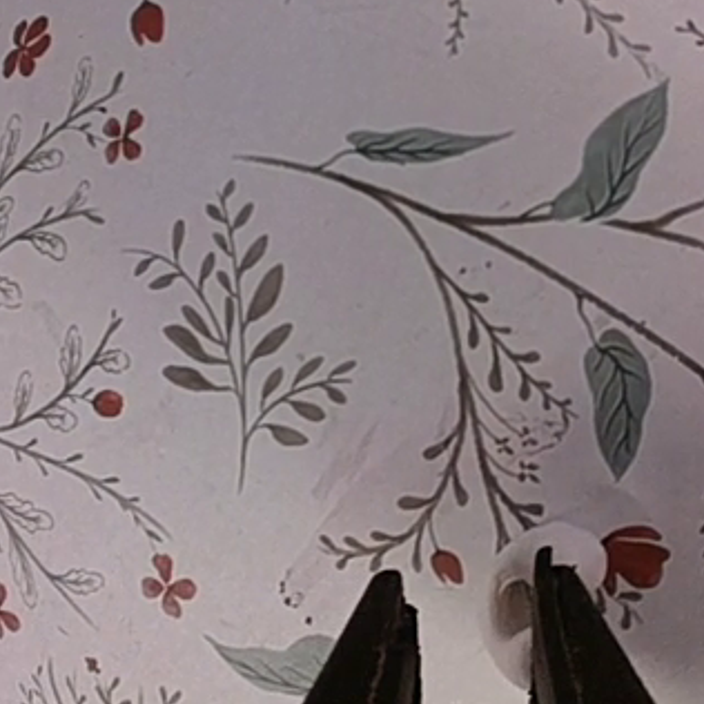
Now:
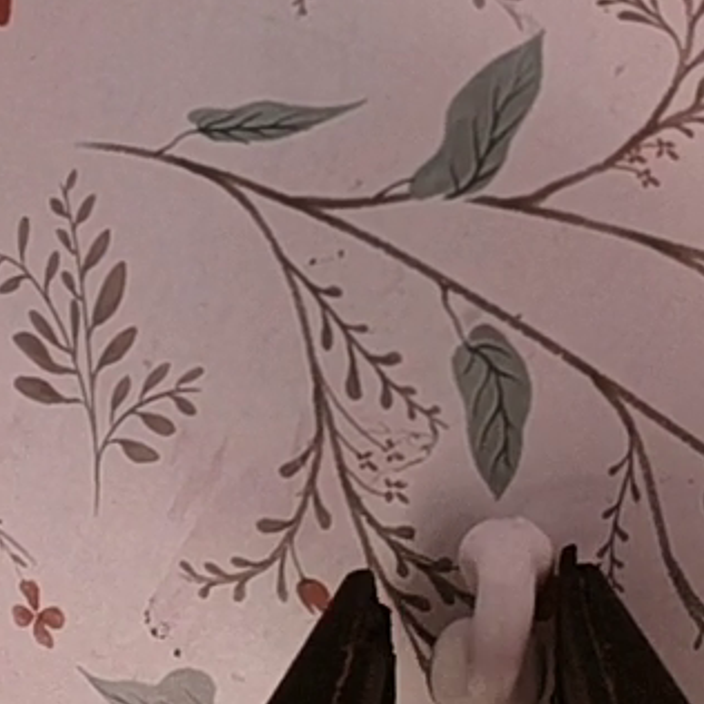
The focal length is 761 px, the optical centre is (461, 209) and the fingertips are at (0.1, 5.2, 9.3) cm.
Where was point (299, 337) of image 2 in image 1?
[448, 336]
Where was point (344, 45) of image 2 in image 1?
[492, 82]
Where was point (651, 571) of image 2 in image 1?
out of view
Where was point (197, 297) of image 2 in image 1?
[352, 298]
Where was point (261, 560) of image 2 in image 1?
[400, 534]
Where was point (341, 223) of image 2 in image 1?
[490, 238]
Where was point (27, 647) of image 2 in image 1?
[153, 617]
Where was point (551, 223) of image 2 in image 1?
[672, 245]
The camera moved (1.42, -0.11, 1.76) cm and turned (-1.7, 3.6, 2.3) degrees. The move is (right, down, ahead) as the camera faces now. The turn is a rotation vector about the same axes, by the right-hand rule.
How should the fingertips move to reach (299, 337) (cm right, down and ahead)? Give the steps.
In image 1: (448, 336)
Lens distortion: small
Corrected for the turn = (448, 336) rotated by (1.7, -3.6, -2.3) degrees = (405, 315)
Disparity in x = 405 - 299 = 106 px
Pixels from centre = 405 - 461 = -56 px
Depth = (focal length * move right - pixels from centre * move ahead) / disparity = (761 * 1.42 - (-56) * 1.76) / 106 = (1080.62 - (-98.56)) / 106 = 1179.18 / 106 = 11.1 cm
Right of the camera = (x - centre x) * depth / focal length = (299 - 461) * 11.1 / 761 = -2.4 cm
Down from the camera = (y - centre y) * depth / focal length = (337 - 209) * 11.1 / 761 = 1.9 cm
Offset = (right, down, depth) - fingertips = (-2.4, 1.9, 11.1) - (0.1, 5.2, 9.3) = (-2.5, -3.3, 1.8) cm
Between the fingers? no
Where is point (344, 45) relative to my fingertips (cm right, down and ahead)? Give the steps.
In image 1: (492, 82)
Lens distortion: small
Corrected for the turn = (492, 82) rotated by (1.7, -3.6, -2.3) degrees = (439, 59)
Disparity in x = 439 - 344 = 95 px
Pixels from centre = 439 - 461 = -22 px
Depth = (focal length * move right - pixels from centre * move ahead) / disparity = (761 * 1.42 - (-22) * 1.76) / 95 = (1080.62 - (-38.72)) / 95 = 1119.34 / 95 = 11.8 cm
Right of the camera = (x - centre x) * depth / focal length = (344 - 461) * 11.8 / 761 = -1.8 cm
Down from the camera = (y - centre y) * depth / focal length = (45 - 209) * 11.8 / 761 = -2.5 cm
Offset = (right, down, depth) - fingertips = (-1.8, -2.5, 11.8) - (0.1, 5.2, 9.3) = (-1.9, -7.7, 2.5) cm
Between the fingers? no
